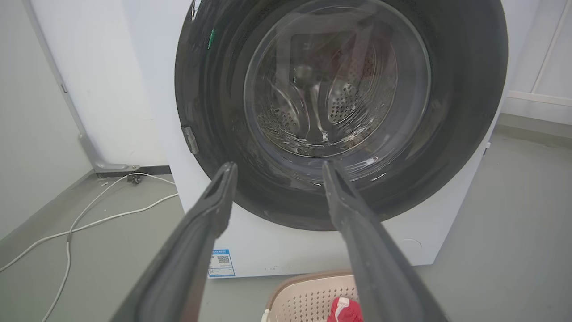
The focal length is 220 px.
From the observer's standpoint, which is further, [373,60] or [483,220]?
[483,220]

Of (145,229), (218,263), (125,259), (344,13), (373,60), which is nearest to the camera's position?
(344,13)

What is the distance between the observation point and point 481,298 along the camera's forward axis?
0.516 metres

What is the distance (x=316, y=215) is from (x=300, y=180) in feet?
0.246

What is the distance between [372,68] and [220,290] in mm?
630

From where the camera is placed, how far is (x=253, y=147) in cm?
39.9

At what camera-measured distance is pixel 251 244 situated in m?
0.510

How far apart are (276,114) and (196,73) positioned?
0.501 feet

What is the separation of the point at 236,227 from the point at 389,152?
352 millimetres

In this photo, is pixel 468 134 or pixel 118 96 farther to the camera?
pixel 118 96

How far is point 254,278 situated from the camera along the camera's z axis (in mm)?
593

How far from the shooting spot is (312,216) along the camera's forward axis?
1.409 ft

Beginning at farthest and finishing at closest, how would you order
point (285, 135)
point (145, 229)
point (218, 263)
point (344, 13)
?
point (145, 229) → point (218, 263) → point (285, 135) → point (344, 13)

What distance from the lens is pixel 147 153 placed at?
1.040 metres

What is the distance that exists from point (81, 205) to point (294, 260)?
3.218 ft

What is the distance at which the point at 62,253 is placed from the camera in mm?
703

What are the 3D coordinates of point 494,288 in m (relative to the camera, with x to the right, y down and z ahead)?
(0.550, 0.348, 0.535)

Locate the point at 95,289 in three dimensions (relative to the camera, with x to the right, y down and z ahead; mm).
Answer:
(-531, 382, 595)

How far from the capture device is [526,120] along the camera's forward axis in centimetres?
130.8

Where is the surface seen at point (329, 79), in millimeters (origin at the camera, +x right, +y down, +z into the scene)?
(81, -132, 386)

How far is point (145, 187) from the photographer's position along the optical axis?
3.327 feet

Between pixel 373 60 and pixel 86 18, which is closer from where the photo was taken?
pixel 373 60

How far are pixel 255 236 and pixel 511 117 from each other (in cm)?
179.9
